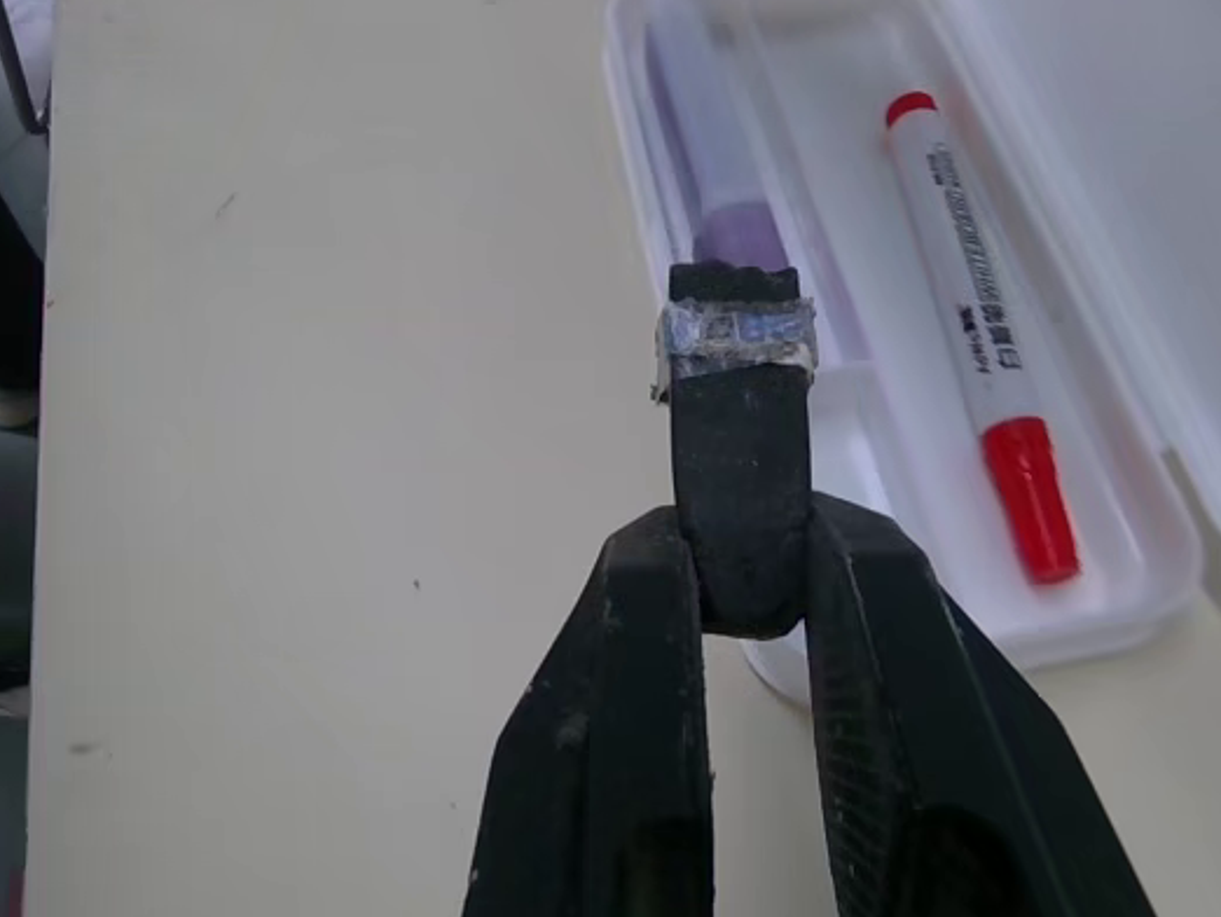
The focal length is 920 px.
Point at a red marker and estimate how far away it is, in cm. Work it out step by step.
Location: (962, 270)
Edge pixels: (953, 347), (1014, 328)
Size in pixels = √((1014 − 953)² + (347 − 328)²) = 64 px
Actual size ≈ 1.3 cm
Distance = focal length × actual size / size in pixels = 920 × 1.3 / 64 = 18.7 cm
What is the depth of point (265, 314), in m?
0.21
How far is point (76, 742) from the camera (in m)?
0.16
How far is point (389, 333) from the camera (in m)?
0.21
